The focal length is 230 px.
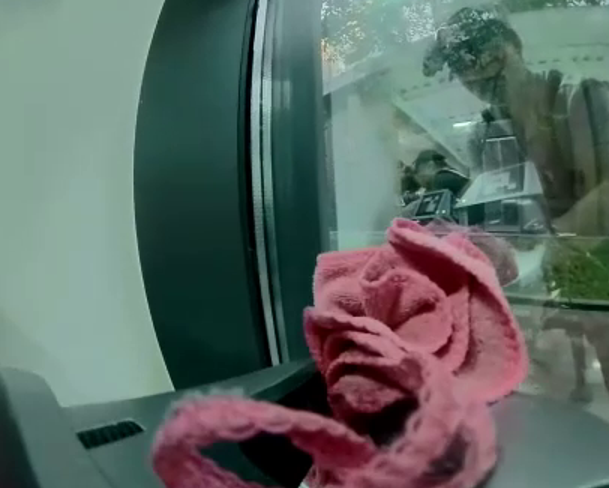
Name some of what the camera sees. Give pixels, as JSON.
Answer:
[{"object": "cloth", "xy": [402, 332]}, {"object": "window glass", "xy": [371, 108]}]

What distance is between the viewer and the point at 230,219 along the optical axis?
0.205 m

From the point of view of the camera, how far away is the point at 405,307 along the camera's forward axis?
0.086 m

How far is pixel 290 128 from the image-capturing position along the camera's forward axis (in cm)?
22.6

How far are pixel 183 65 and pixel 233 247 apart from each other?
0.180m

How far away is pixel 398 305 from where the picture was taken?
0.288 feet

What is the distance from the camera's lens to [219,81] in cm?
19.2

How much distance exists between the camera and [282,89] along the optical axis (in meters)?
0.216

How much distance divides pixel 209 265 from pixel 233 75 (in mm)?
180

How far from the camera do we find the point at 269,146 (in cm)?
21.6

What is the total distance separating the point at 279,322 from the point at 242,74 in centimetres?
24.7

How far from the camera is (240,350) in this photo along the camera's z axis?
212mm

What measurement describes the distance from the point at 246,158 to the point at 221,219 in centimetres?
6.0

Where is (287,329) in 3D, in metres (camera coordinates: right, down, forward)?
(-0.020, 0.088, 0.228)

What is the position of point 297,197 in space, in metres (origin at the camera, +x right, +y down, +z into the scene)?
(-0.008, -0.049, 0.238)
